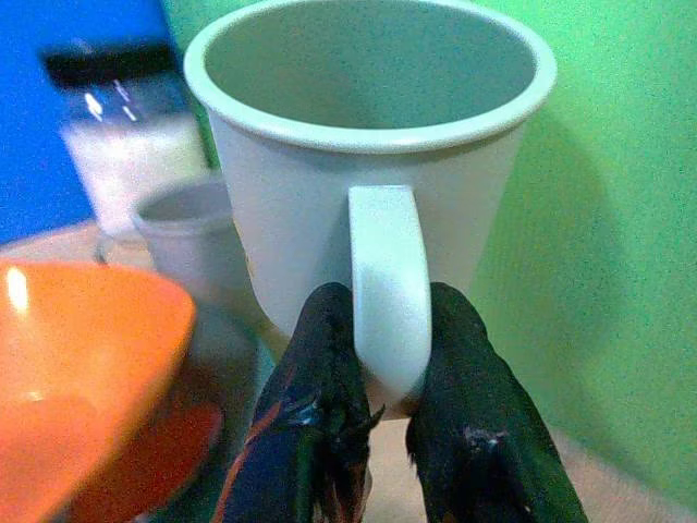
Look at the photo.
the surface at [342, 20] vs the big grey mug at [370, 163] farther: the surface at [342, 20]
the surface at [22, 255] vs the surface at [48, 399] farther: the surface at [22, 255]
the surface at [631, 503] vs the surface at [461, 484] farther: the surface at [631, 503]
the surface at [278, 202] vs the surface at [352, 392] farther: the surface at [278, 202]
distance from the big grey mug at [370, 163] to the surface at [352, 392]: 4 cm
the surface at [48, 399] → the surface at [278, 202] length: 20 cm
